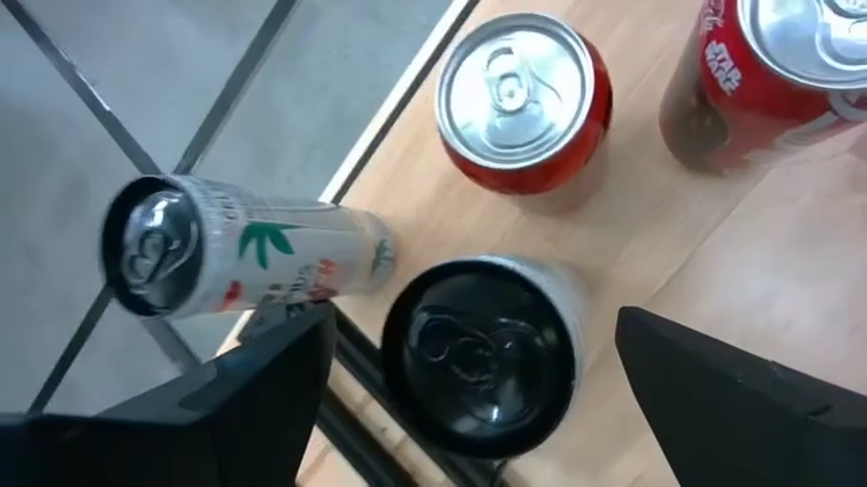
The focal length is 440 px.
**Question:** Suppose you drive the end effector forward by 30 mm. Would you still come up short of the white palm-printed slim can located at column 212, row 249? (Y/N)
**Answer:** Y

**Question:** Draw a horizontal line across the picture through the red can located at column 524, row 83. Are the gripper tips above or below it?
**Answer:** below

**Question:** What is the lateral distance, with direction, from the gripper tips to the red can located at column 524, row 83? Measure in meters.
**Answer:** right: 0.019 m

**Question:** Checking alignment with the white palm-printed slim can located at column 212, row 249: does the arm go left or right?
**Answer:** left

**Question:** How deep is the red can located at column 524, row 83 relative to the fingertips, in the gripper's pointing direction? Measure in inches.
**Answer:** 2.3 in

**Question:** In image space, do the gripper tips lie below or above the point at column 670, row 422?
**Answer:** above

